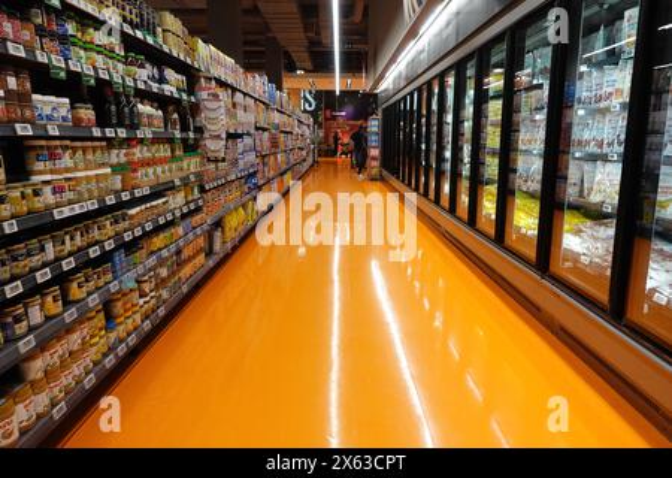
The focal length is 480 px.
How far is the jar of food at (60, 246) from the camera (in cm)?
223.6
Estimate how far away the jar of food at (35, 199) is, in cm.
205.0
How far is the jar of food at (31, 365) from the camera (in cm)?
200.6
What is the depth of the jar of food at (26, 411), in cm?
192.8
